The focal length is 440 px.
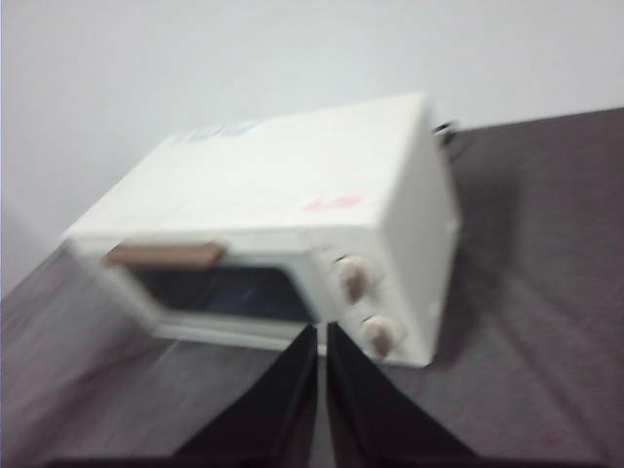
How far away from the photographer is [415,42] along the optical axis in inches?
26.13

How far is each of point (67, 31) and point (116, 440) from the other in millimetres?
744

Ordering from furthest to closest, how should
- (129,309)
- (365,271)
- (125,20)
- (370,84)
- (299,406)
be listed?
(125,20) → (370,84) → (129,309) → (365,271) → (299,406)

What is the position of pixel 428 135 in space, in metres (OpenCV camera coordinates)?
(0.101, -0.091, 0.408)

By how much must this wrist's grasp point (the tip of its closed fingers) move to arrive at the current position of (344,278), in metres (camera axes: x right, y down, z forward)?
(0.018, 0.005, 0.207)

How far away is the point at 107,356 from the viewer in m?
0.611

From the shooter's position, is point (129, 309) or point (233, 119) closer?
point (129, 309)

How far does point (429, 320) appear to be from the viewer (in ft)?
1.291

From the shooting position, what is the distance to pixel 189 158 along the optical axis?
0.513m

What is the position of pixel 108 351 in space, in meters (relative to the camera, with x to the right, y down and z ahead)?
(-0.296, 0.167, 0.619)

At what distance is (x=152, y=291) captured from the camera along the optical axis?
0.530 m

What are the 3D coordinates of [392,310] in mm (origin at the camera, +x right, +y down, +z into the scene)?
(59, 63, 355)

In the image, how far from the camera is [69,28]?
827mm

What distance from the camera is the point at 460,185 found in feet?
2.068

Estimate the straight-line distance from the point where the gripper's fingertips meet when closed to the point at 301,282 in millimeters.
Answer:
256

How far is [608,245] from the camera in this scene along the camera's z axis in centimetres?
46.8

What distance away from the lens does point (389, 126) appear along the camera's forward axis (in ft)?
1.300

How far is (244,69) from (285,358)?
0.763 metres

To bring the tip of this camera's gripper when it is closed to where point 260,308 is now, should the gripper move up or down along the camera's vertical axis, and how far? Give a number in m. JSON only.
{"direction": "down", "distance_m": 0.048}

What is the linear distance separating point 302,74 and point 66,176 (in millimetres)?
772

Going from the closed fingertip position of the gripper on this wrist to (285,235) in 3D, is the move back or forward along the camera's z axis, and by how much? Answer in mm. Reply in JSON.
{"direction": "forward", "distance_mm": 217}

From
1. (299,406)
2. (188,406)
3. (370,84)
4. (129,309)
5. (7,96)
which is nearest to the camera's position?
(299,406)

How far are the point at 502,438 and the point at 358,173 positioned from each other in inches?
9.73

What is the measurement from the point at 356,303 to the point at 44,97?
3.166 ft

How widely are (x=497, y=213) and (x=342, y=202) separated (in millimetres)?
315

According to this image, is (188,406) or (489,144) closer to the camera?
(188,406)

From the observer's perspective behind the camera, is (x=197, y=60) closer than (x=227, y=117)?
Yes
